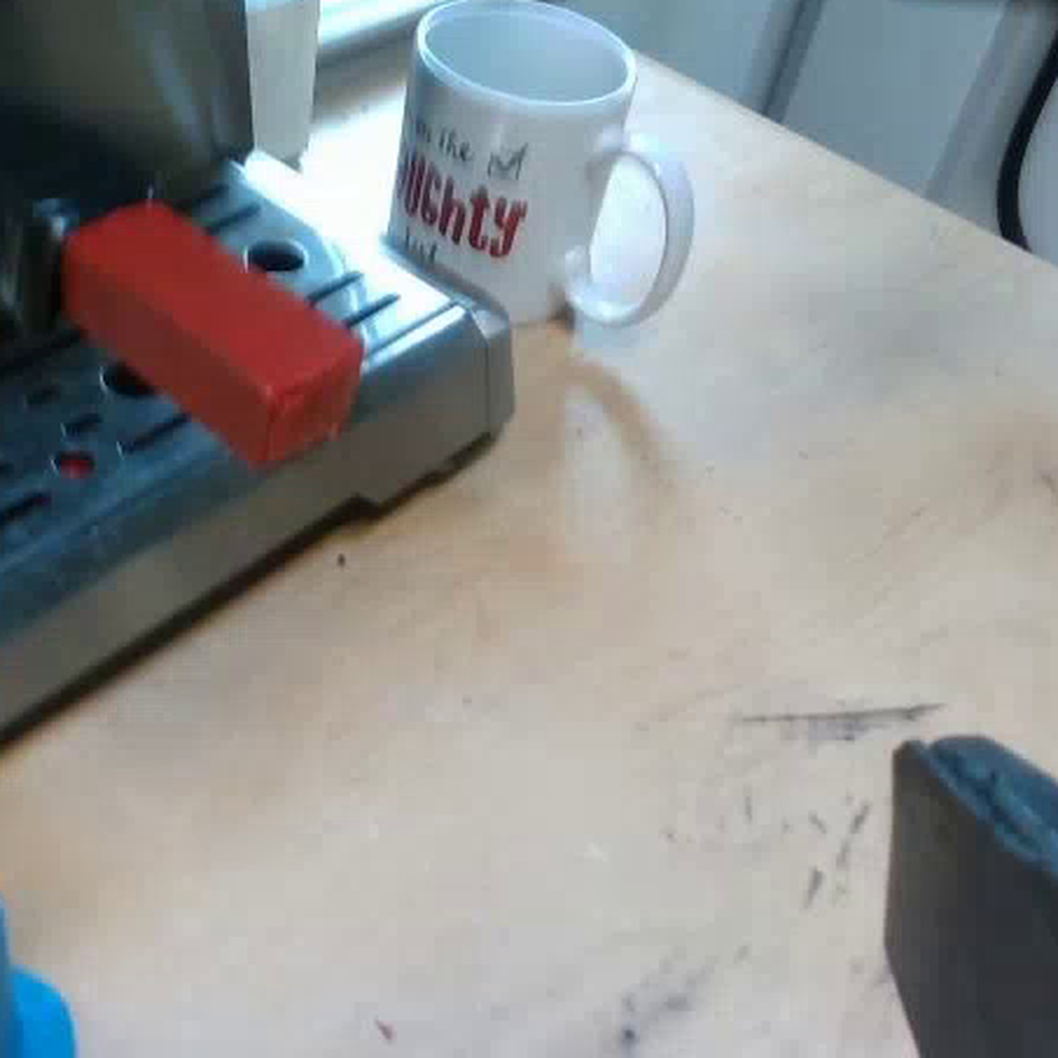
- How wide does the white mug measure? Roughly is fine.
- It's about 10 centimeters across.
